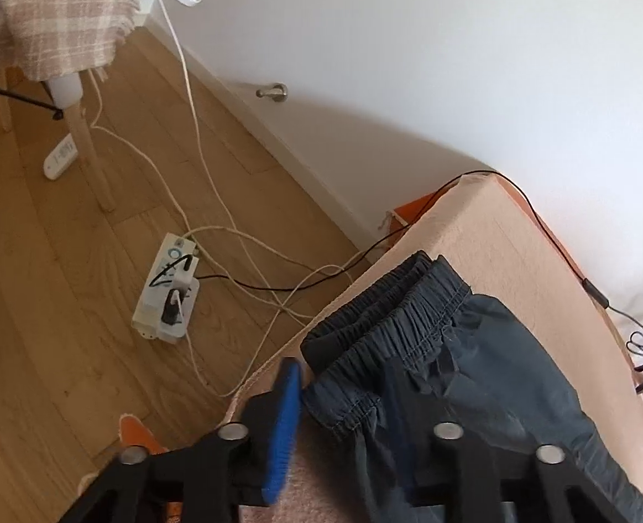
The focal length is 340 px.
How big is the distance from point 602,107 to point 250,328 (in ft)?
2.26

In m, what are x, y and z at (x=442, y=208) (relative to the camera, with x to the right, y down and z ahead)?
(0.115, -0.052, 0.309)

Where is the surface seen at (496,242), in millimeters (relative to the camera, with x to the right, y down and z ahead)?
(168, -20, 297)

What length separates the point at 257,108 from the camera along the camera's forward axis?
2.533ft

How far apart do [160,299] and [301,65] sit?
1.854 feet

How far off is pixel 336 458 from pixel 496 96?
58.5 centimetres

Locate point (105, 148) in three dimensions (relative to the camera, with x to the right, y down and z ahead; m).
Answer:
(-0.439, -0.231, 0.557)

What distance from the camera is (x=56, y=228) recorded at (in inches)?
16.73

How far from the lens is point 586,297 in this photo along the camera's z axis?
40.4 centimetres

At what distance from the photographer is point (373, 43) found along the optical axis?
553 millimetres

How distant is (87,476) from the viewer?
281 millimetres

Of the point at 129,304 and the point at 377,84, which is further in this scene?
the point at 377,84

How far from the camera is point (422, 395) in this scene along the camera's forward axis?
0.288ft

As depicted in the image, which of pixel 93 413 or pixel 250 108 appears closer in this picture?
pixel 93 413

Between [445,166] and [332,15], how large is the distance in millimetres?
396

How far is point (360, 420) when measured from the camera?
111mm

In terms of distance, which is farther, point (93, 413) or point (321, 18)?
point (321, 18)

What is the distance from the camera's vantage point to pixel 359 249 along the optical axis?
75.3 cm

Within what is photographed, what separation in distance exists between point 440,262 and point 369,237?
1.888ft

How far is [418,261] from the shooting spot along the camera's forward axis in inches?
6.98

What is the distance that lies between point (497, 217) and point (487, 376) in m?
0.25

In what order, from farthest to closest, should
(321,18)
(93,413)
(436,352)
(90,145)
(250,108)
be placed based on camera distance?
(250,108), (321,18), (90,145), (93,413), (436,352)

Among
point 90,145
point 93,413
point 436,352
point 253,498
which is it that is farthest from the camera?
point 90,145
